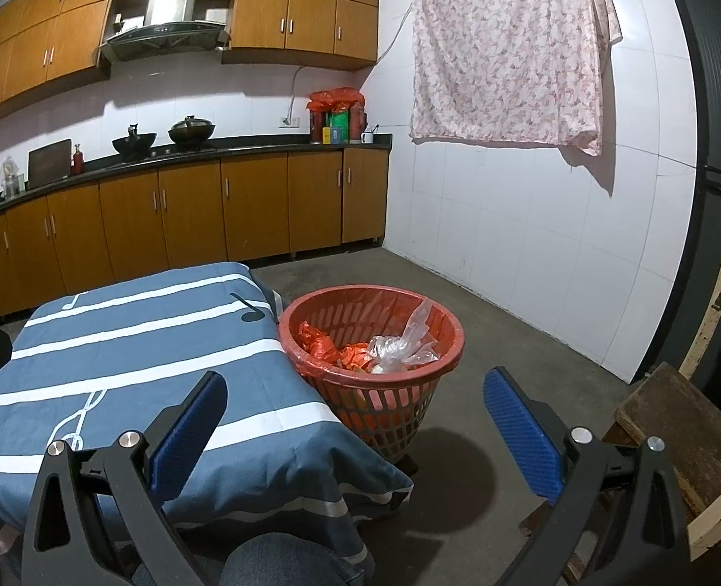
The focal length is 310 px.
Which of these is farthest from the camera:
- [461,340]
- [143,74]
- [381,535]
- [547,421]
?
[143,74]

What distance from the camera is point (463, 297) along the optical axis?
1.647m

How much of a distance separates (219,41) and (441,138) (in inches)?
64.73

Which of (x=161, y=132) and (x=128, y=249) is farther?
(x=161, y=132)

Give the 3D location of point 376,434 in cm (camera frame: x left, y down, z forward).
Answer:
(-2.4, 20.8, 42.1)

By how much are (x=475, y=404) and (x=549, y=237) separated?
816mm

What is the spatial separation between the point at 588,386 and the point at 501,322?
556 millimetres

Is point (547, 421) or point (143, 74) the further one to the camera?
point (143, 74)

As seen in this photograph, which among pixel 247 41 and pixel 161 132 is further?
pixel 161 132

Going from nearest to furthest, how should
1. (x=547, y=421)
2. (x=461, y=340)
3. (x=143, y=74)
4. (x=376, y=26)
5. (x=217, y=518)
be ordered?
(x=547, y=421)
(x=217, y=518)
(x=461, y=340)
(x=143, y=74)
(x=376, y=26)

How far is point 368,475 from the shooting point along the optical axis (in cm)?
32.0

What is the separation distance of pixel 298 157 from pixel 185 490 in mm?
1840

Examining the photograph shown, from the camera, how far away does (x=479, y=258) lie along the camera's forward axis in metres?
1.588

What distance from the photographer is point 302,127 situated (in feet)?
7.064

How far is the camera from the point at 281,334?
0.416m

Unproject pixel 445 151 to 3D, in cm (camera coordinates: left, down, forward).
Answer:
(-49.0, -80.4, 159.3)

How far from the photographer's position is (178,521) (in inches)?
7.35

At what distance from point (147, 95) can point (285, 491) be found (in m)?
2.406

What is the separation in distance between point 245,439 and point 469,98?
1720 mm

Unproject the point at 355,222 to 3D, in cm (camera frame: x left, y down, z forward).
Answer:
(3.1, -49.5, 213.5)

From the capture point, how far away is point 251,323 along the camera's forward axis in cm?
43.9

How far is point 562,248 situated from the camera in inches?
45.05

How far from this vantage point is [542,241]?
1.229 metres
